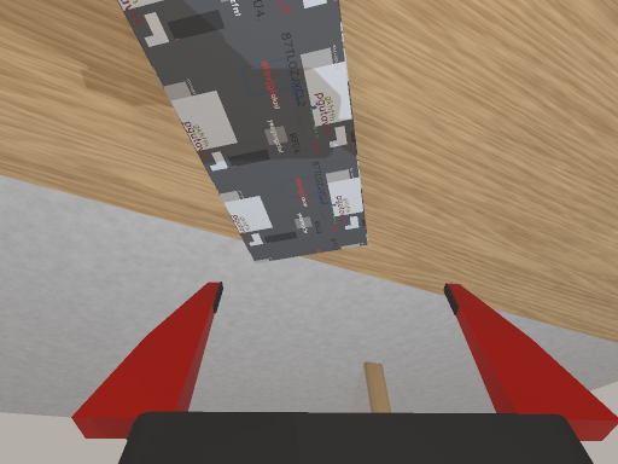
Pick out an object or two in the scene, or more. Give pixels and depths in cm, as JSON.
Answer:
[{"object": "box", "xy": [264, 114], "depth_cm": 19.7}]

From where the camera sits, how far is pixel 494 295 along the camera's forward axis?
0.483m

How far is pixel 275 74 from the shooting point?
18.1cm

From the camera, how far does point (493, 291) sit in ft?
1.560

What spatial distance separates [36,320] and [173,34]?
2.690 meters

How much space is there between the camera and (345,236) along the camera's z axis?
0.276 metres

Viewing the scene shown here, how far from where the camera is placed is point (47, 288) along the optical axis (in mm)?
1953

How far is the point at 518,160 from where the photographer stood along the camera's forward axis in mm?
313

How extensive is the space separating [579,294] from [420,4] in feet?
1.542

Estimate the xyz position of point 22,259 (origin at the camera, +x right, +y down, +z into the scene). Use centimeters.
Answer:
(-143.4, 13.6, 176.3)

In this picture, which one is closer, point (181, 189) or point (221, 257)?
point (181, 189)

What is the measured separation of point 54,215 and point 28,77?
161.3 centimetres

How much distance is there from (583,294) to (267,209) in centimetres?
48.9

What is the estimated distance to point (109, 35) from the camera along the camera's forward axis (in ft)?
0.736

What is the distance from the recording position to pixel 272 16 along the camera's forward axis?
162 millimetres

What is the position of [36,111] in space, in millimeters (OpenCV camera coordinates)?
(-200, -88, 259)

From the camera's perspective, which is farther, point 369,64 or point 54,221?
point 54,221

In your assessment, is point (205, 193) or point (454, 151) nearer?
point (454, 151)
